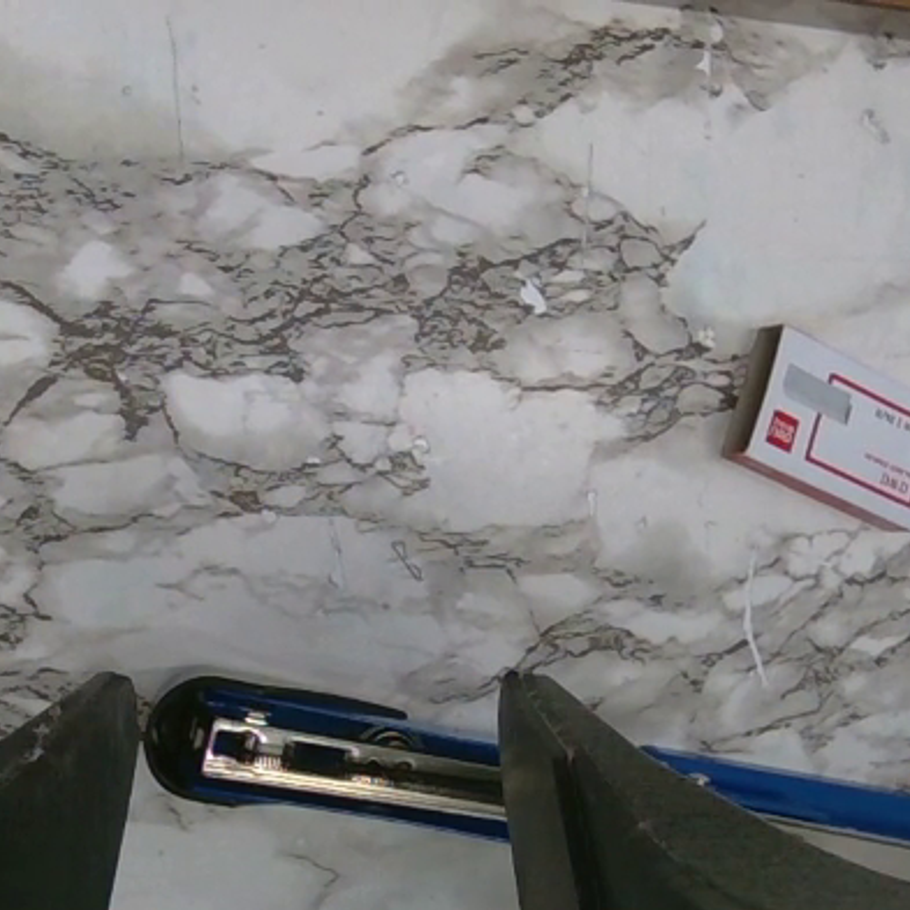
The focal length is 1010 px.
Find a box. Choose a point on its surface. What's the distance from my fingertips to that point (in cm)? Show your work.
Where the fingertips would meet: pixel (321, 694), depth ≈ 14.9 cm
Box: pixel (834, 429), depth ≈ 28.7 cm
Forward = object depth - fingertip depth = 28.7 - 14.9 = 13.8 cm
Right of the fingertips ≈ 14.1 cm
Down from the fingertips ≈ -5.8 cm
Total distance = √(forward² + right² + down²) = √(13.8² + 14.1² + (-5.8)²) = 20.6 cm
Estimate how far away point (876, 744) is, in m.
0.313
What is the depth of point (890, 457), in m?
0.294
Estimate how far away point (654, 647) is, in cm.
28.4
